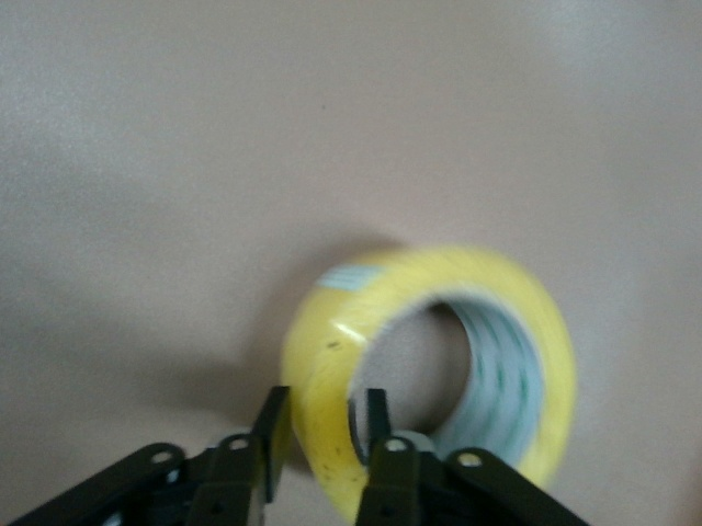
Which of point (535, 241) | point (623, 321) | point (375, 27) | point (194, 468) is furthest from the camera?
point (623, 321)

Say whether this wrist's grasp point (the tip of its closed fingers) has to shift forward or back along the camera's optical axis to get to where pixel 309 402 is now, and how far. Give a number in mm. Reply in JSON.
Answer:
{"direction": "back", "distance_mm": 22}

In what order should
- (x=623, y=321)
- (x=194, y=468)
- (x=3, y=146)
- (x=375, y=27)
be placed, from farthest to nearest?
(x=623, y=321) → (x=375, y=27) → (x=3, y=146) → (x=194, y=468)

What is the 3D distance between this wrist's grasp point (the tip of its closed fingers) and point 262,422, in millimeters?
32

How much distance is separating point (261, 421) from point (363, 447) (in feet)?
0.18

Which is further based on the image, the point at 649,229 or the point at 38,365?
the point at 649,229

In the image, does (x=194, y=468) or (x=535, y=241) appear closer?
(x=194, y=468)

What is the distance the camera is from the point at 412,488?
0.326ft

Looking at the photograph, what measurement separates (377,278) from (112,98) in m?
0.12

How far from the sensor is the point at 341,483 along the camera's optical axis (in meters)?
0.14

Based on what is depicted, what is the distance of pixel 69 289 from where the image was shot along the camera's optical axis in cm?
15.0

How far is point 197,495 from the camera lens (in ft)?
0.32

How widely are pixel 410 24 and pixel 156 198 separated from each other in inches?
5.40

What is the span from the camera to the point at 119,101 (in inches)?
6.10

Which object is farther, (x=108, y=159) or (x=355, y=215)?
(x=355, y=215)

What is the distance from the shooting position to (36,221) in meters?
0.15

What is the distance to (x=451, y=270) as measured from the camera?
0.503 ft

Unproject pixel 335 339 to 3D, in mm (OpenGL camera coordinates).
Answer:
(-6, -24, -142)

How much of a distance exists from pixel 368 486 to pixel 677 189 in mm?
265

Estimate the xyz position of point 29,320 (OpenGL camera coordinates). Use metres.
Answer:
(-0.112, -0.018, -0.146)

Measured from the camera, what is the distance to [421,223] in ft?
0.65

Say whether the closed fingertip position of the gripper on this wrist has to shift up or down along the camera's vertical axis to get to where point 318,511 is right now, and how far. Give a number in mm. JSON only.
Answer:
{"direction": "down", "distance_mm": 42}

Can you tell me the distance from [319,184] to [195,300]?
6.9 centimetres

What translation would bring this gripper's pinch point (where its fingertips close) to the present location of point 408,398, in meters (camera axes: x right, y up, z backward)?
(0.035, 0.002, -0.031)

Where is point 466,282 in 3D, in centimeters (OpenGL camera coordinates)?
(4.1, -0.5, -15.5)

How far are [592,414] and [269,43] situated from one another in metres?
0.25

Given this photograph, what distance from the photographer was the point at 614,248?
23.7 centimetres
